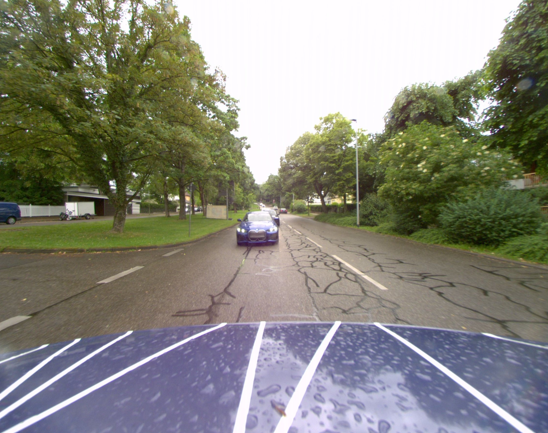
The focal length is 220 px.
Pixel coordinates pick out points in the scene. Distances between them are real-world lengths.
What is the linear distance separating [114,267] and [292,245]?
21.9ft

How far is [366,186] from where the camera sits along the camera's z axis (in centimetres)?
2551

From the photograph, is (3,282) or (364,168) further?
(364,168)

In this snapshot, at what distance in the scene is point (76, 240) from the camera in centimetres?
999

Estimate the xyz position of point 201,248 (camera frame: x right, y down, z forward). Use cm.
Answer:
(-321, 143, 985)

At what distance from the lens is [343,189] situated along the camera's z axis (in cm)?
2064

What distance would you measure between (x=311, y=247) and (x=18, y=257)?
1039cm

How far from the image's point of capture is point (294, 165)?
33.0 metres

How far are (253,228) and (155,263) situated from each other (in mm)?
3870

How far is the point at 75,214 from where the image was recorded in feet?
78.1

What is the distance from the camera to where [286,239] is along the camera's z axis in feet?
38.9

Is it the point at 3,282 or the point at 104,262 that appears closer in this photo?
the point at 3,282

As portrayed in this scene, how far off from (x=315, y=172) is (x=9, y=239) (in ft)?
76.1

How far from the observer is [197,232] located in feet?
49.4

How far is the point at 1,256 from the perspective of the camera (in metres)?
7.08

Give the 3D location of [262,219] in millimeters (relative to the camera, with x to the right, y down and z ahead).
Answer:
(-593, 143, 11992)

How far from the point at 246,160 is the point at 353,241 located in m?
48.4

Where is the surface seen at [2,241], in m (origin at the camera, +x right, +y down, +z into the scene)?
(-11.14, 1.03, 8.65)

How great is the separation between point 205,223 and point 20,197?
20.7 m

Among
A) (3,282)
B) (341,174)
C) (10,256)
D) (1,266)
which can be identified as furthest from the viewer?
(341,174)

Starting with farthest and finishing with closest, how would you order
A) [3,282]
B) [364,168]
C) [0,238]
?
[364,168] > [0,238] > [3,282]

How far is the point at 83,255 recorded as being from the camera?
752cm

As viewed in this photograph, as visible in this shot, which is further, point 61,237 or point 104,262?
point 61,237
